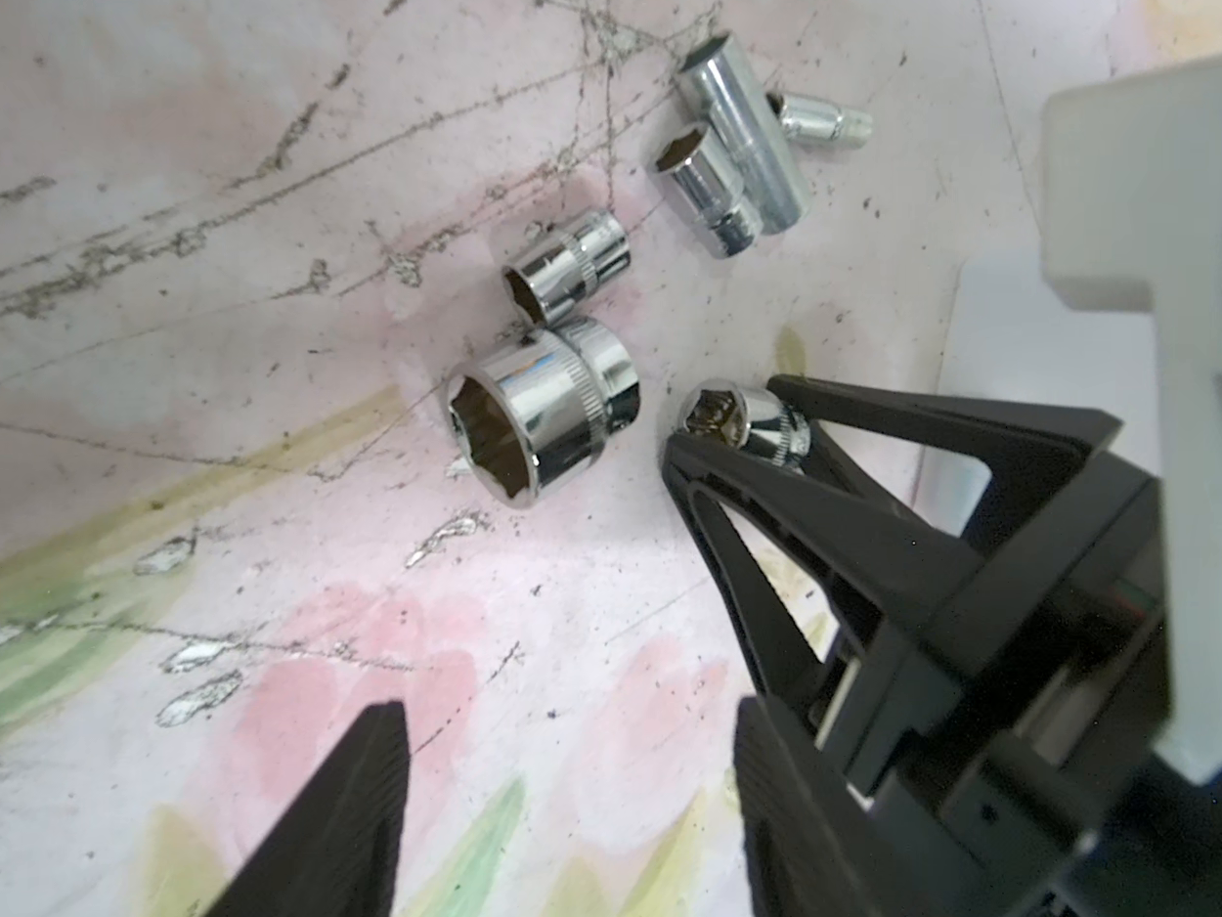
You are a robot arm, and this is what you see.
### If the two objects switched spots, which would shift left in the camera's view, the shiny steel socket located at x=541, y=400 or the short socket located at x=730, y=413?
the short socket

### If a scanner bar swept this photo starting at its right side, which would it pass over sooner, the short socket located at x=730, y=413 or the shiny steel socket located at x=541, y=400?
the short socket

